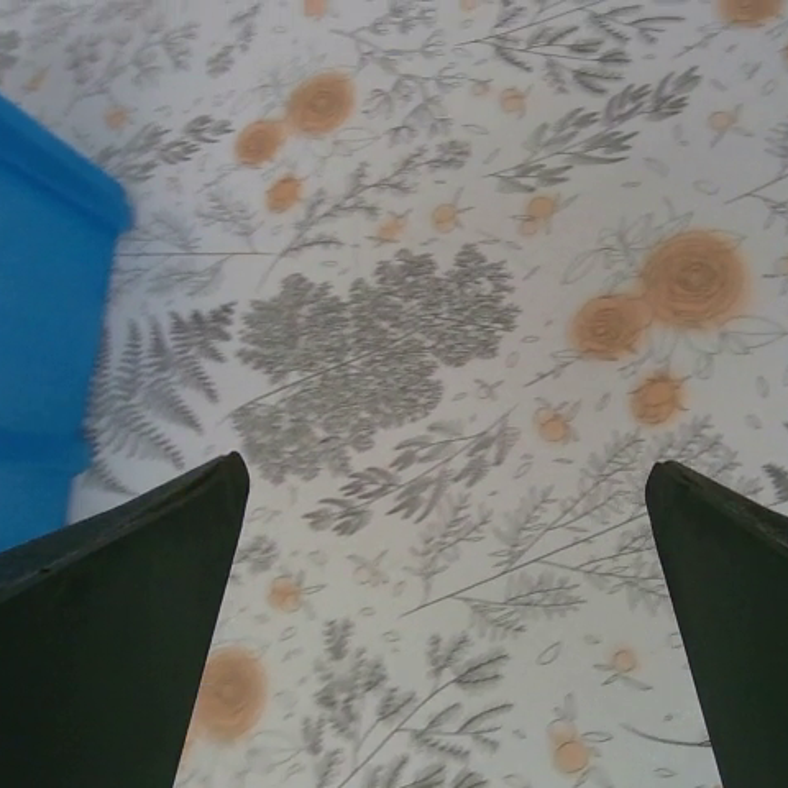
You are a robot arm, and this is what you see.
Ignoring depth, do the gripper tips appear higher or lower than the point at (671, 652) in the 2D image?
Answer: higher
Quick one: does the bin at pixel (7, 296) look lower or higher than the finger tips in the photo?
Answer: higher
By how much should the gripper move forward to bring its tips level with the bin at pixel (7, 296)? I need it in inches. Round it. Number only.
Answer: 6
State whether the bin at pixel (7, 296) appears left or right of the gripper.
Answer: left
